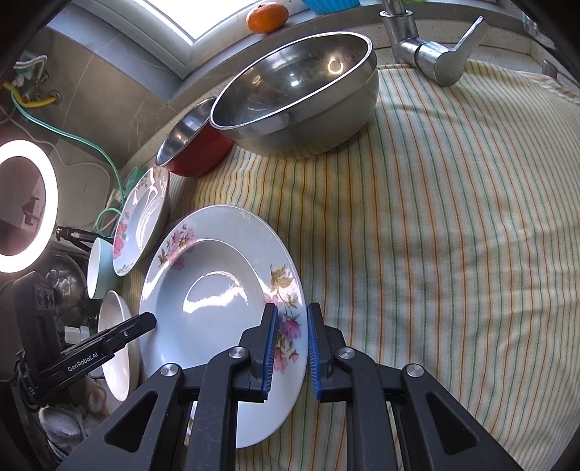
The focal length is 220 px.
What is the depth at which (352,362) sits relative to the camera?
2.80 inches

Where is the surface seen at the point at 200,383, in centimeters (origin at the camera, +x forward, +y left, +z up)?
(6.5, 3.3, -4.7)

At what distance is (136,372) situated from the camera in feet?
0.69

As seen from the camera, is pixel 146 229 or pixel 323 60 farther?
pixel 146 229

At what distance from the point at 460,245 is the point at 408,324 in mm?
58

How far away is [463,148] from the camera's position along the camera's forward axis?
11.8cm

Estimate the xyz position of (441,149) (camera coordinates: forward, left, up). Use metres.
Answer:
(0.126, -0.111, 0.077)

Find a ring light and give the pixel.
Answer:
(21, 214)

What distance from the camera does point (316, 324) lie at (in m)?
0.10

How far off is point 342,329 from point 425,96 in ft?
0.68

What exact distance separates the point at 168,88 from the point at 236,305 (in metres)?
0.51

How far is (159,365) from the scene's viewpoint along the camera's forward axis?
6.90 inches

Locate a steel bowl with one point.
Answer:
(300, 97)

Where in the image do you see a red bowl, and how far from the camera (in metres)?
(191, 141), 0.189 metres

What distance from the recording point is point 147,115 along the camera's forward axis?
14.60 inches

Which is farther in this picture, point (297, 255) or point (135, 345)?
point (135, 345)

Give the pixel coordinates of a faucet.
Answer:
(428, 50)

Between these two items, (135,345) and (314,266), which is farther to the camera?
(135,345)

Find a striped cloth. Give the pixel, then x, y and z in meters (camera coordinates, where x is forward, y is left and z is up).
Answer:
(452,236), at (0.112, -0.100, 0.010)

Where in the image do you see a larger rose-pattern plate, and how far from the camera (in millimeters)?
[139, 221], 308 millimeters

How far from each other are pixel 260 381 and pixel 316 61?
0.23 m

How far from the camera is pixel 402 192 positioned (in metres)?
0.14

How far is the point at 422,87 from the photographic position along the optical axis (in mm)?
143
